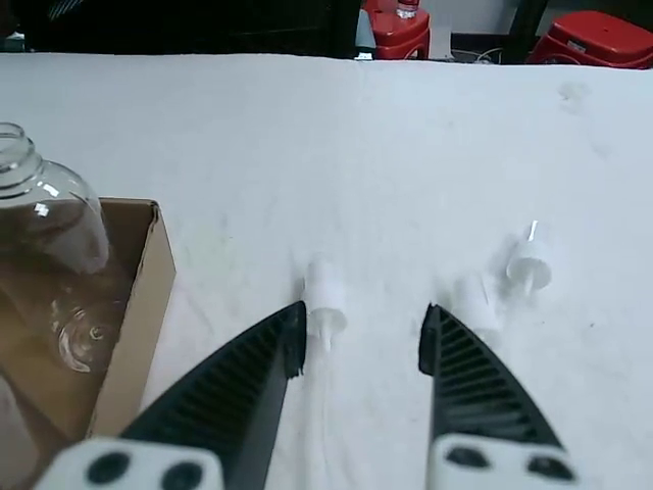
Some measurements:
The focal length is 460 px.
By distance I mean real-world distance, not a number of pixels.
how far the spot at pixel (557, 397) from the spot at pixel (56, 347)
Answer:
Best guess: 25.1 cm.
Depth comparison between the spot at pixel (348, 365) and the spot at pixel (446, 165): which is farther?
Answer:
Looks like the spot at pixel (446, 165).
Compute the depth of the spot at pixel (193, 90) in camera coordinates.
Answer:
39.8 cm, roughly.
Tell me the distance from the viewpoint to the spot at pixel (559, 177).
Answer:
36.2 cm, roughly.
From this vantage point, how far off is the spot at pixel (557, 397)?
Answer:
Depth: 23.7 cm.
